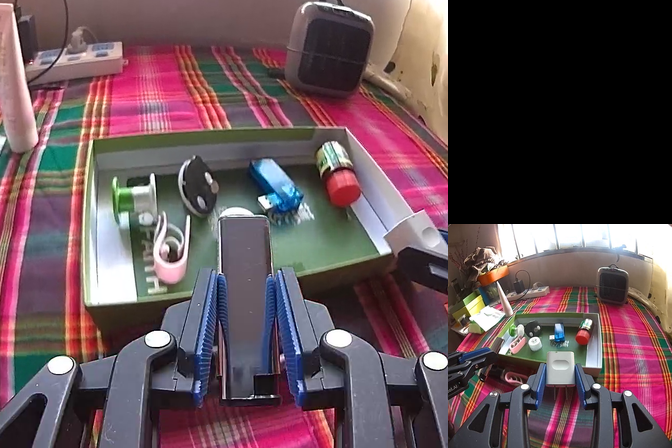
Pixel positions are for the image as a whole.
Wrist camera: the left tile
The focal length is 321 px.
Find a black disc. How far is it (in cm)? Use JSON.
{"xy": [196, 186], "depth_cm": 23.4}
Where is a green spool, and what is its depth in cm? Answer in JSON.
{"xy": [133, 195], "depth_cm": 21.2}
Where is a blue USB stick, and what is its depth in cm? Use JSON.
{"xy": [275, 192], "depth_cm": 25.6}
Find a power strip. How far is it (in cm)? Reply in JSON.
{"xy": [46, 69], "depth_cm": 35.1}
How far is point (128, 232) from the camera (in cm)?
22.0
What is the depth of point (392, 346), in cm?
18.7
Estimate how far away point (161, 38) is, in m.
0.528
